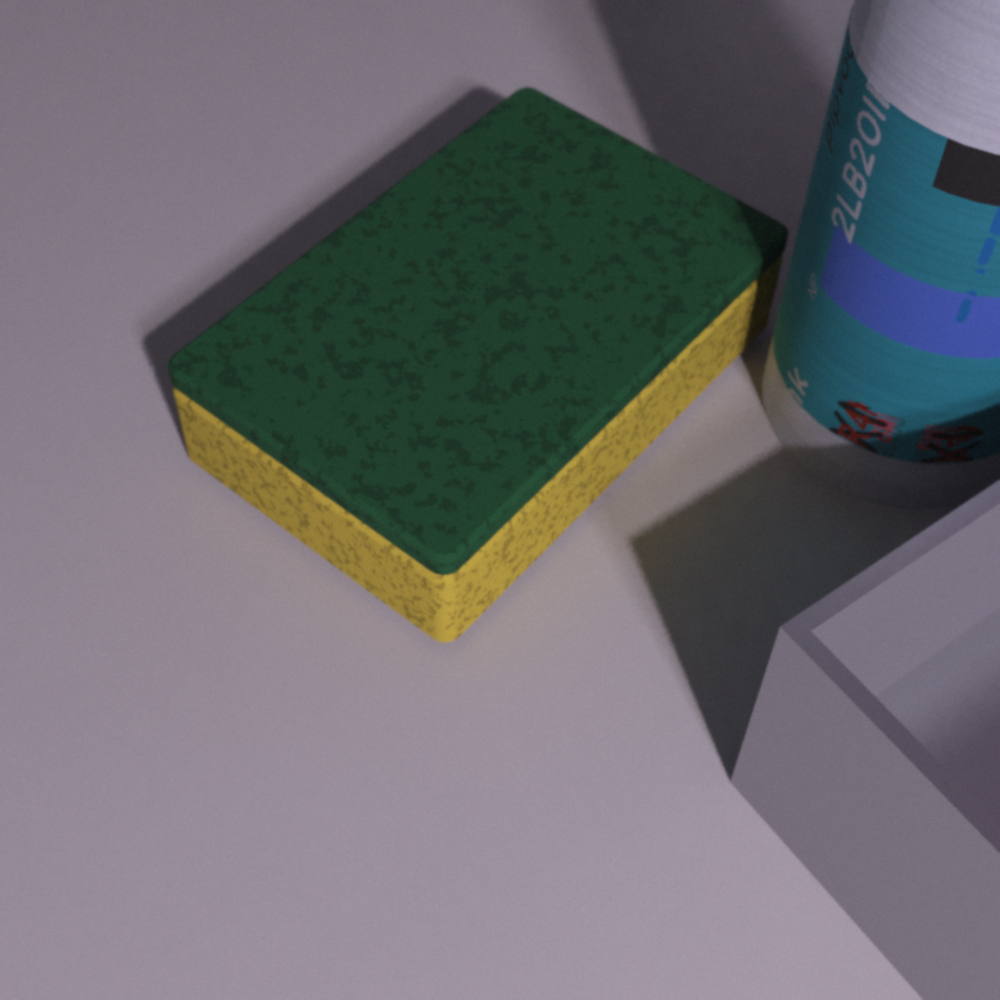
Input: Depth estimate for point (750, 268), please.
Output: 12.0 in
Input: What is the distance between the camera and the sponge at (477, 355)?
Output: 11.4 in
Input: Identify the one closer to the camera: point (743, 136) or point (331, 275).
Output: Point (331, 275)
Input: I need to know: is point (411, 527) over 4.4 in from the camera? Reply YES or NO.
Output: YES
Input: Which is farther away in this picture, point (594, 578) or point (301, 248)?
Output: Point (301, 248)
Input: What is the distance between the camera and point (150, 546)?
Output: 11.7 in
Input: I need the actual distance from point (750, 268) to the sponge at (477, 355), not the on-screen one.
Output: 2.3 in
